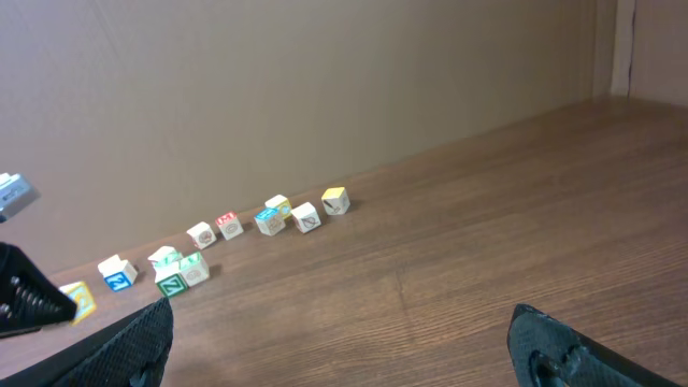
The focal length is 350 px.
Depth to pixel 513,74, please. That's 23.2 inches.
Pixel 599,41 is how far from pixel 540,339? About 27.4 inches apart.
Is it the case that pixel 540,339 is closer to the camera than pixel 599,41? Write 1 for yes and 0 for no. 1
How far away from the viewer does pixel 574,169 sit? Somewhere near 17.7 inches.
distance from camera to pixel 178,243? I'd say 24.1 inches.
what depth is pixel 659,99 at Depth: 21.4 inches.
